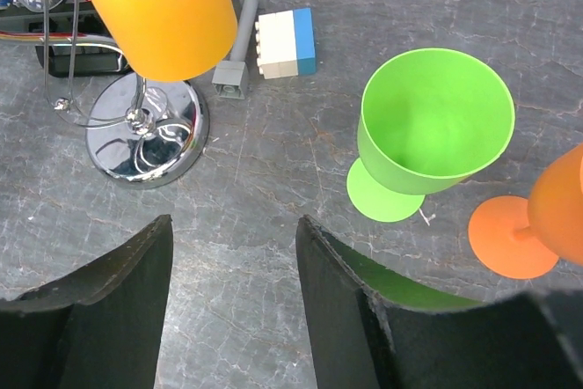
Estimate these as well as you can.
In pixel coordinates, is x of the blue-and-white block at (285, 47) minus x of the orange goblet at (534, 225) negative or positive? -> Negative.
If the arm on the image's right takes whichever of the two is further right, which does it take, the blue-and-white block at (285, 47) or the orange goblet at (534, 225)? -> The orange goblet.
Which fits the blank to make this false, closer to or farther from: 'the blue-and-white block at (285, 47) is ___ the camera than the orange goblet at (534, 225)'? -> Closer to.
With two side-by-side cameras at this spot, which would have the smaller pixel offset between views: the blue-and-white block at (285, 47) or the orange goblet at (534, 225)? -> The blue-and-white block.
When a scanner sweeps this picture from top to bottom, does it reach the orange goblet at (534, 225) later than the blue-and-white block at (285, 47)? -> Yes.
